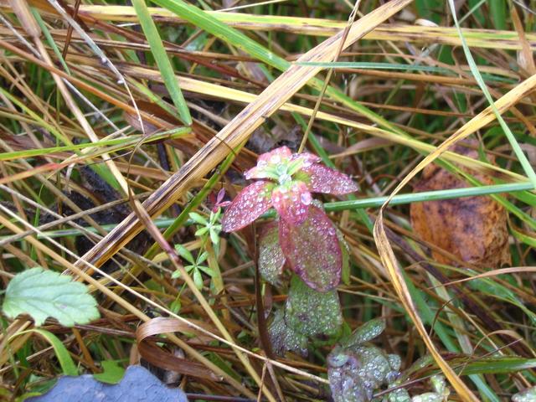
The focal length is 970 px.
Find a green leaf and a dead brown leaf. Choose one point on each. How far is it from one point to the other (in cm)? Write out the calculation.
Green leaf: at (312, 311), depth ~ 34.2 cm
Dead brown leaf: at (462, 219), depth ~ 44.6 cm
Difference across the image ~ 8.0 cm
Depth difference = 44.6 - 34.2 = 10.4 cm
Distance = sqrt(difference across the image**2 + depth difference**2) = sqrt(8.0**2 + 10.4**2) = 13.1 cm
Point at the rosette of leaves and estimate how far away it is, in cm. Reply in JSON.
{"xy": [294, 217], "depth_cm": 32.5}
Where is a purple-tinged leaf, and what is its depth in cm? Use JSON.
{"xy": [313, 249], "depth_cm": 33.0}
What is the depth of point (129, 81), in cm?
41.1
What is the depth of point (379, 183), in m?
0.50
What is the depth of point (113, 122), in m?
0.48
